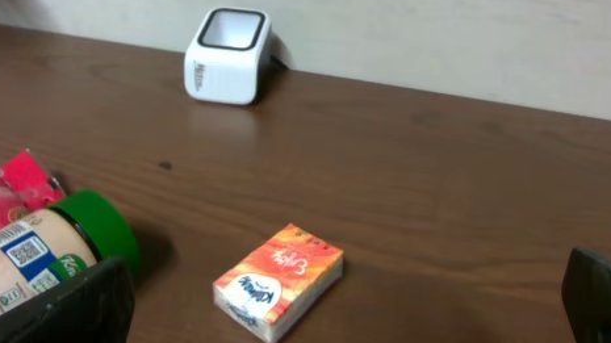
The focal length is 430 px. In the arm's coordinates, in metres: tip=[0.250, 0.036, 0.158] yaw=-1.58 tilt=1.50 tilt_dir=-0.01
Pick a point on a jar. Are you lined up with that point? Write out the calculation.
Jar: pixel (16, 263)
Spot straight below the gripper: below the picture
Gap right in the picture ≈ -0.160 m
Gap up in the picture ≈ 0.090 m
Picture right, in the arm's axes = (cos(yaw), sin(yaw)) = (cos(-1.58), sin(-1.58)) = (-0.009, -1.000)
Picture up, in the arm's axes = (-sin(yaw), cos(yaw)) = (1.000, -0.009)
Move = gap right * picture right + gap up * picture up = -0.160 * (-0.009, -1.000) + 0.090 * (1.000, -0.009) = (0.091, 0.159) m
Target = tip + move = (0.250, 0.036) + (0.091, 0.159) = (0.341, 0.195) m
Length of the move = sqrt(0.091^2 + 0.159^2) = 0.183 m
Lined up (within 0.02 m)? 0.183 >= 0.02, so no
